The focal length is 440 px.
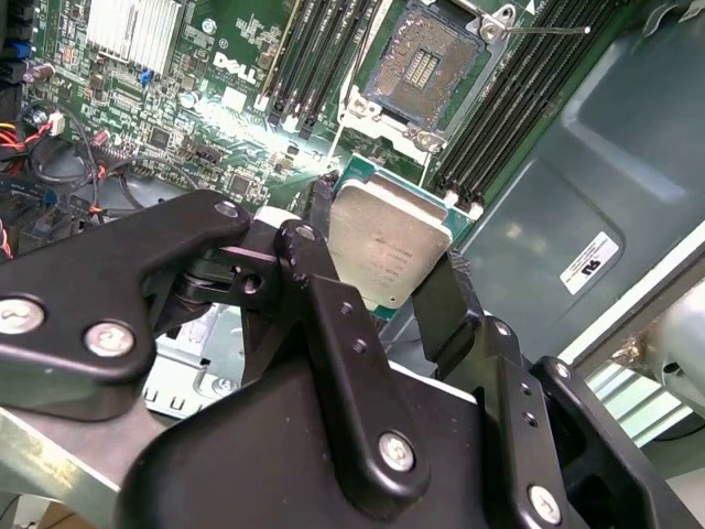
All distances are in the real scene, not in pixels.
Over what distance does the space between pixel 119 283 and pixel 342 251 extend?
93 millimetres

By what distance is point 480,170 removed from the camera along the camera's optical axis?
292 millimetres

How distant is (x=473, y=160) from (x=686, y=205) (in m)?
0.14

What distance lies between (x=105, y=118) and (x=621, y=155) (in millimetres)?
301

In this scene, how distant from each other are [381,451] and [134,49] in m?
0.27

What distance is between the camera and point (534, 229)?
255 mm

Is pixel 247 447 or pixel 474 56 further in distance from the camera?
pixel 474 56

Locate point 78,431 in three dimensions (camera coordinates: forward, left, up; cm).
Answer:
(6.0, 3.8, -2.4)

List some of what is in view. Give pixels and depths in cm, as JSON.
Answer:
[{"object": "cpu", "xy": [381, 236], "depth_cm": 15.4}]

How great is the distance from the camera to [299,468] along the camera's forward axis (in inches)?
2.45

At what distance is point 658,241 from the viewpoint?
6.87 inches

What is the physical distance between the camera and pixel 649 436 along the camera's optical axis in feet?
1.59

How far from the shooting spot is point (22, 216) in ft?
0.80

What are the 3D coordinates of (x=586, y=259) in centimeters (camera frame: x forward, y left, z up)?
(20.8, -11.3, 0.1)

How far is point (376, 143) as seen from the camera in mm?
286

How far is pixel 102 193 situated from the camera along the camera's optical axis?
300 mm

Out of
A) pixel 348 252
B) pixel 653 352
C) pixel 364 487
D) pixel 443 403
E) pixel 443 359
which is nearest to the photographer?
pixel 364 487

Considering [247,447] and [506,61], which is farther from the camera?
[506,61]
